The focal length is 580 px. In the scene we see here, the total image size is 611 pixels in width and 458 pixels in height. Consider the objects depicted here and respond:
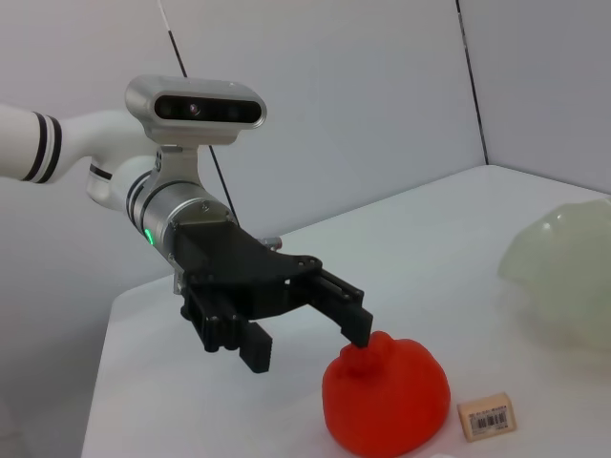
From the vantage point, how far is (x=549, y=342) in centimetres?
43.8

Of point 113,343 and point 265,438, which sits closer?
point 265,438

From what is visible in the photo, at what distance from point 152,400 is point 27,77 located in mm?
460

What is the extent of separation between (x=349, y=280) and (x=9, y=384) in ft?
1.744

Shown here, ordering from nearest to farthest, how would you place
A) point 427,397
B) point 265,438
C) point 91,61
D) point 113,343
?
point 427,397
point 265,438
point 113,343
point 91,61

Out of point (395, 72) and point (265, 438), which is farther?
point (395, 72)

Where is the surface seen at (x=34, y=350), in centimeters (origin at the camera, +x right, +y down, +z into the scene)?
(-38.9, 16.9, 82.0)

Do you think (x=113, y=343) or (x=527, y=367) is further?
(x=113, y=343)

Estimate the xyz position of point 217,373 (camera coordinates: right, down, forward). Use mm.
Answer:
(-87, 131, 530)

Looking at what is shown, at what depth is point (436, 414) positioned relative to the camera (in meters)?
0.371

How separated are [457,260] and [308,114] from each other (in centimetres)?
33.5

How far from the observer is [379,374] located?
1.204 ft

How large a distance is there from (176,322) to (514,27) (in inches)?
21.67

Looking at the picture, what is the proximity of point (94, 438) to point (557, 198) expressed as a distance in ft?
1.834

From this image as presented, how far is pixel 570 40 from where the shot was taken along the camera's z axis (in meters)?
0.642

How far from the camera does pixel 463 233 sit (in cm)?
67.7

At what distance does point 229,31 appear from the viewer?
777mm

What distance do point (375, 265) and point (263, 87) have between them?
315 millimetres

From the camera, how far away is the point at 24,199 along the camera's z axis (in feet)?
2.508

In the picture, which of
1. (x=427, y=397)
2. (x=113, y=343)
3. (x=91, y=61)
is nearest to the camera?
(x=427, y=397)

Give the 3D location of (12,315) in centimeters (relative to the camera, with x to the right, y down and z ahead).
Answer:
(-41.0, 11.7, 80.0)

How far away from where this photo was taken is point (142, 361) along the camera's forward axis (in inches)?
23.41

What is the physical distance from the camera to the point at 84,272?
807 millimetres
